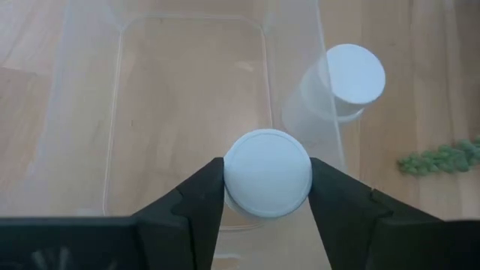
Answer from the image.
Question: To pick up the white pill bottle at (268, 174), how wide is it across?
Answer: roughly 4 centimetres

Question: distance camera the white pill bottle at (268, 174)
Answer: 10 centimetres.

